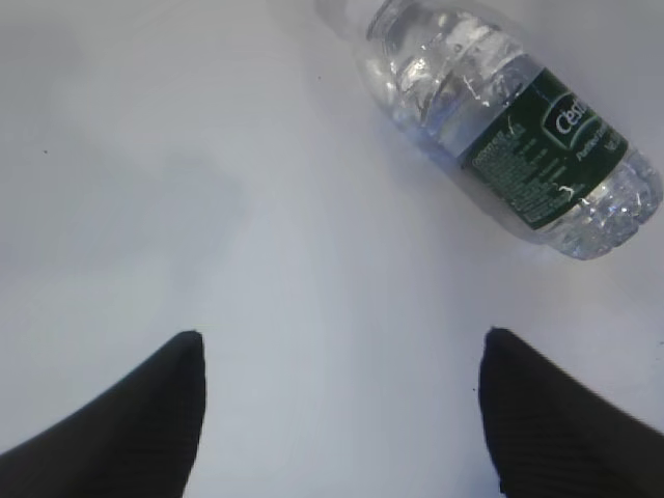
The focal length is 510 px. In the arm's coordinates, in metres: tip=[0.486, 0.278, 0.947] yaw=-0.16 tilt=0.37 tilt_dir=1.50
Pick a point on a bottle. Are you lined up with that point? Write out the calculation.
Bottle: pixel (509, 135)
Spot straight below the gripper: (347, 288)
Offset right in the picture ≈ 0.074 m
Offset up in the picture ≈ 0.077 m
Picture right, in the arm's axes = (cos(yaw), sin(yaw)) = (cos(-0.16), sin(-0.16)) = (0.987, -0.159)
Picture up, in the arm's axes = (-sin(yaw), cos(yaw)) = (0.159, 0.987)
Move = offset right × picture right + offset up × picture up = 0.074 × (0.987, -0.159) + 0.077 × (0.159, 0.987) = (0.085, 0.064) m
New position = tip + move = (0.486, 0.278) + (0.085, 0.064) = (0.571, 0.342) m
Length of the move = √(0.085² + 0.064²) = 0.106 m
Lined up (within 0.02 m)? 0.106 ≥ 0.02, so no
